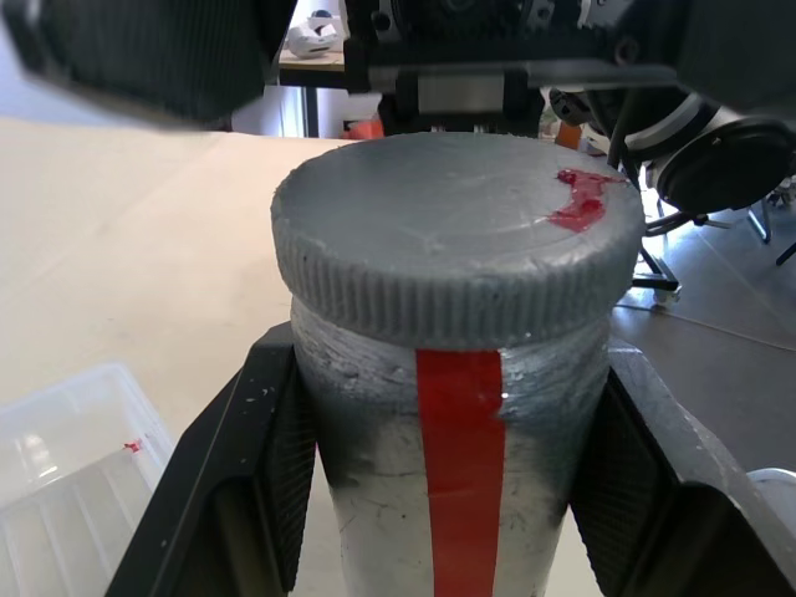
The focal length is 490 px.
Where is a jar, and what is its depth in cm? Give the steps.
Location: (454, 480)
Edges: (299, 365), (607, 365)
Apparent size = 607 - 299 = 308 px
Physical size ~ 4.3 cm
Distance from the camera = focal length * physical size / apparent size = 490 * 4.3 / 308 = 6.8 cm
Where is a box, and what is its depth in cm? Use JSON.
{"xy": [67, 485], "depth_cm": 21.8}
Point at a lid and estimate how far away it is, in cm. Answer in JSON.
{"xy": [454, 236], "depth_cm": 5.7}
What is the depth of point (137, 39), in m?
0.07
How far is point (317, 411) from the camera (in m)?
0.07
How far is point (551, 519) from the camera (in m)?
0.08
